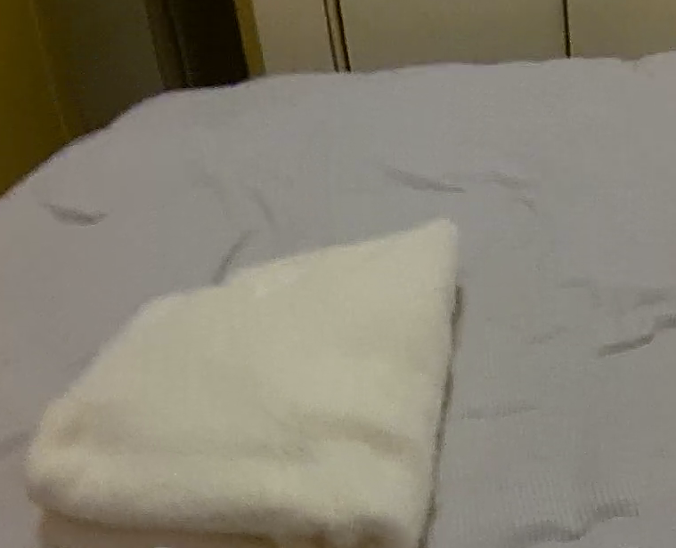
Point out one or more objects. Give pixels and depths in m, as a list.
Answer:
- garment [274, 400]: 0.338 m

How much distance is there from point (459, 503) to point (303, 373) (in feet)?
0.360

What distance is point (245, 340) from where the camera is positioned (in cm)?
40.3

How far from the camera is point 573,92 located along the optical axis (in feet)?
3.533

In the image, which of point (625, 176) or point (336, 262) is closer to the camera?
point (336, 262)

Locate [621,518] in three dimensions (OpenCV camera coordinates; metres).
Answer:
(0.141, 0.118, 0.293)

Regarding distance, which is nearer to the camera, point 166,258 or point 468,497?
point 468,497

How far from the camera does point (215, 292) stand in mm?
488

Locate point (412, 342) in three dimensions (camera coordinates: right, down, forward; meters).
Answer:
(0.044, 0.040, 0.388)

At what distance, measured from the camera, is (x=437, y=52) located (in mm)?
2331

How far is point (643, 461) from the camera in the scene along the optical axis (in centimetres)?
33.4

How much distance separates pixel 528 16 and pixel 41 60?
1.805m

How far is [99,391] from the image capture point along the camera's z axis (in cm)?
37.0

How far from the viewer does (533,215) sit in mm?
693

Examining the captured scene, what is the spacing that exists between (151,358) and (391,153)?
0.548m

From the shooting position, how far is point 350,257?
1.648ft

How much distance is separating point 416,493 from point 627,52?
2288mm

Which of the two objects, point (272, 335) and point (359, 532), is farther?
point (272, 335)
